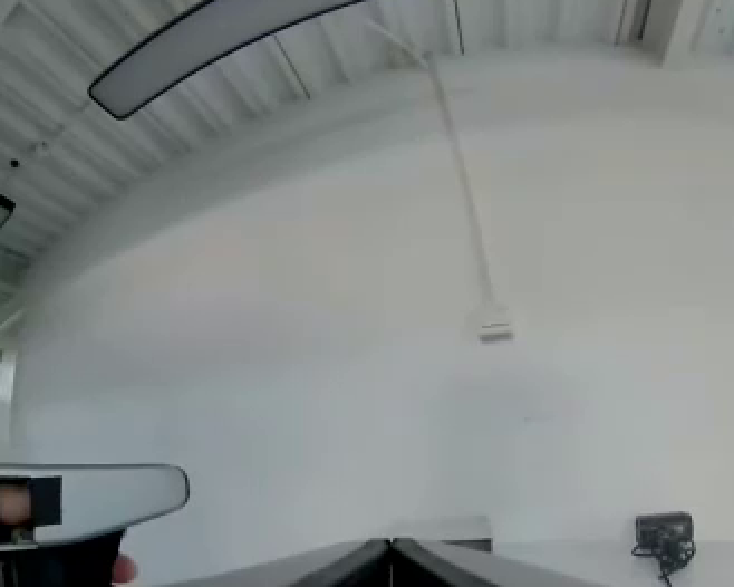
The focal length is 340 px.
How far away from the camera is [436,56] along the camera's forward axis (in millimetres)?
1416

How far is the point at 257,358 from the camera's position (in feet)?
3.496

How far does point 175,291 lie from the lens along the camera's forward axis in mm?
1338

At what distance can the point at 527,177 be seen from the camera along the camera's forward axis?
3.338ft

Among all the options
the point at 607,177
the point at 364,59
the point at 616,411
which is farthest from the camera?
the point at 364,59

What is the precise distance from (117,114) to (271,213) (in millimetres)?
720

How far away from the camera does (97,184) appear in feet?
6.045

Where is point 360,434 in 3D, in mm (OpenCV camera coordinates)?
(-21, 379, 858)

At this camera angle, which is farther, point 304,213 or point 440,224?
point 304,213

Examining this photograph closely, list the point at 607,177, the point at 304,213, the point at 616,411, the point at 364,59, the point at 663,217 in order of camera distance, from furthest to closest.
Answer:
the point at 364,59 → the point at 304,213 → the point at 607,177 → the point at 663,217 → the point at 616,411

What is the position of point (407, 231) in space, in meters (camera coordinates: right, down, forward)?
(0.124, -0.198, 1.071)

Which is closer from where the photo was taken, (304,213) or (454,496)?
(454,496)

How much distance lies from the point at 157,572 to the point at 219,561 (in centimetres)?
35.5

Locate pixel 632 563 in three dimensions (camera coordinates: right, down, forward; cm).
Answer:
(52.5, 50.0, 40.7)

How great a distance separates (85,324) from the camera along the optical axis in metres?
1.541

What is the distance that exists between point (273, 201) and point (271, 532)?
1173 mm

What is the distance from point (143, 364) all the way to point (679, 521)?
5.832 feet

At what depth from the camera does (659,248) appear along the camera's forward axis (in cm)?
79.7

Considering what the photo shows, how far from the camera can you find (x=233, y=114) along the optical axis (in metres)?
1.616

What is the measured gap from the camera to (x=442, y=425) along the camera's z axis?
79.9cm

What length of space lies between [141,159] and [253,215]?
1.050 metres

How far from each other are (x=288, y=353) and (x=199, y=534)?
2.297 feet

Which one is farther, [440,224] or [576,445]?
[440,224]
